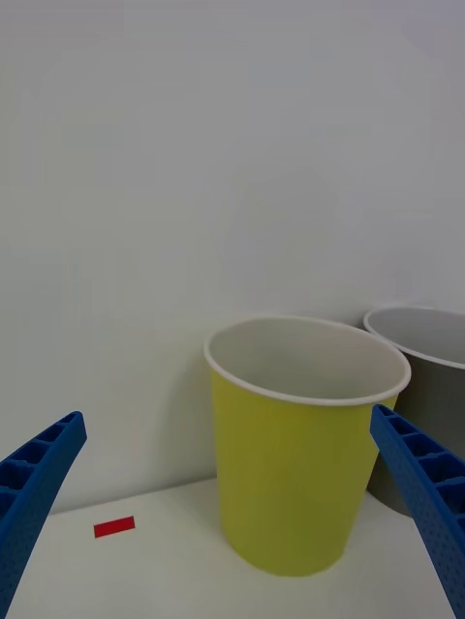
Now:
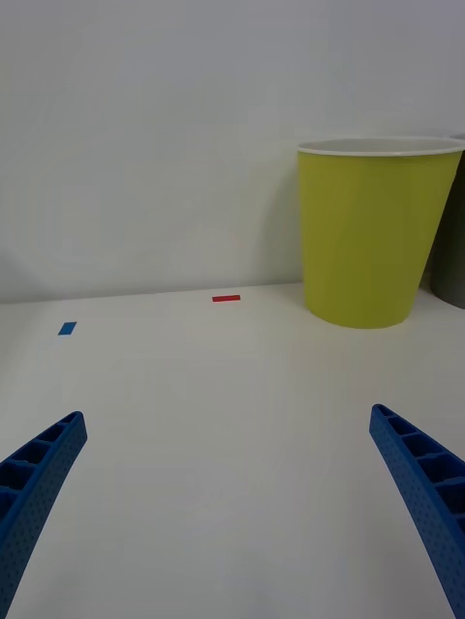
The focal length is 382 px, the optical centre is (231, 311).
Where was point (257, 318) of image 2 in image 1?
[160, 568]
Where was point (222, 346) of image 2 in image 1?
out of view
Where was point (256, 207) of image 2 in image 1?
[154, 398]
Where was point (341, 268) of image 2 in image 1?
[274, 510]
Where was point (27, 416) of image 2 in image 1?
out of view
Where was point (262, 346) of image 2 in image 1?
out of view
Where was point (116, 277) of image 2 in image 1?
out of view
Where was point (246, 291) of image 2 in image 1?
[143, 505]
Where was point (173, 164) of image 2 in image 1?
[37, 356]
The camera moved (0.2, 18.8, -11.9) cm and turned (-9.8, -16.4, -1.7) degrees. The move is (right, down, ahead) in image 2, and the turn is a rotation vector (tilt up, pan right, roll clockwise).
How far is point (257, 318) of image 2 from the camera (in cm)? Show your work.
Match in image 1: (160, 568)
Lens distortion: small
With the camera's turn undone = (160, 568) rotated by (9.8, 16.4, 1.7) degrees = (266, 479)
Parallax in y = 479 − 318 = 161 px
Pixels from centre = 479 − 311 = 168 px
Depth = (focal length × move down − pixels from centre × move ahead) / parallax = (382 × 18.8 − 168 × (-11.9)) / 161 = (7181.6 − (-1999.2)) / 161 = 9180.8 / 161 = 57.0 cm
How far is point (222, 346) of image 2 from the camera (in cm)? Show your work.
Match in image 1: out of view, so can't triangulate
Depth by eye ≈ 50.2 cm
